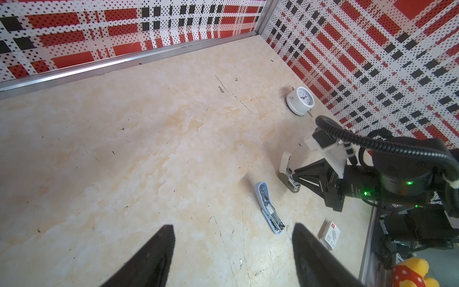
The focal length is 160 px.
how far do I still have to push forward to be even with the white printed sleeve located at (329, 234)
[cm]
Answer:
18.3 cm
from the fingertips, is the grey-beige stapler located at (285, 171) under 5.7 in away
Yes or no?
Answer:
no
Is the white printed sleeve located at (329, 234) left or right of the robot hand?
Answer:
right
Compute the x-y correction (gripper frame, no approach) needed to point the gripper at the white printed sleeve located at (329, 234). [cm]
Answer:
right by 22.9 cm / down by 26.6 cm
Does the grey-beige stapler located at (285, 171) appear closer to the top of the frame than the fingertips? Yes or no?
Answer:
yes
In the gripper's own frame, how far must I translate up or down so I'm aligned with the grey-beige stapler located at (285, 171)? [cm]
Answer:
down by 14.8 cm
